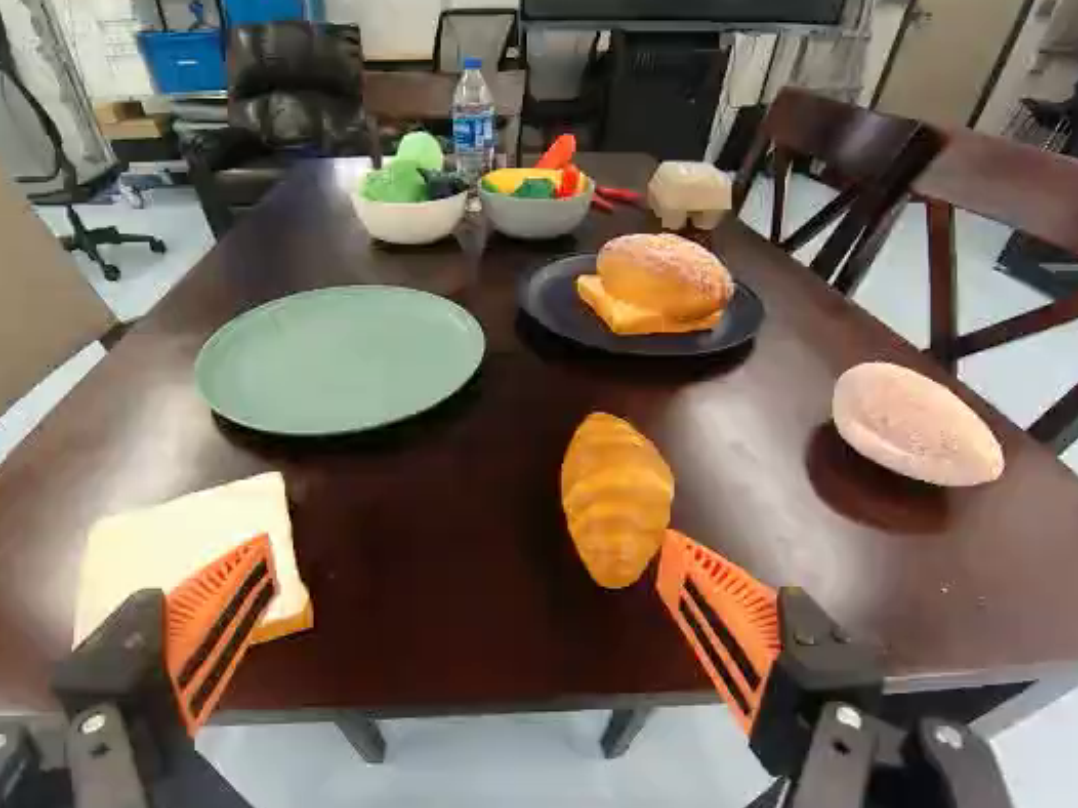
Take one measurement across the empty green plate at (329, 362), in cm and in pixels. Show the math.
Actual span ≈ 24.5 cm
Endpoints: (195, 377), (484, 346)
Apparent span = √((484 - 195)² + (377 - 346)²) = 291 px
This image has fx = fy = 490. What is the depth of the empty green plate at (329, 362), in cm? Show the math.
Depth = focal length × actual span / apparent span = 490 × 24.5 / 291 = 41.3 cm
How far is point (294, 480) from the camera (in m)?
0.334
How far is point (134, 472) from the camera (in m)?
0.339
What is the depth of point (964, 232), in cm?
286.6
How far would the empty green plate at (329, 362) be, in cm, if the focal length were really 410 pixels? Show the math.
Depth = focal length × actual span / apparent span = 410 × 24.5 / 291 = 34.5 cm
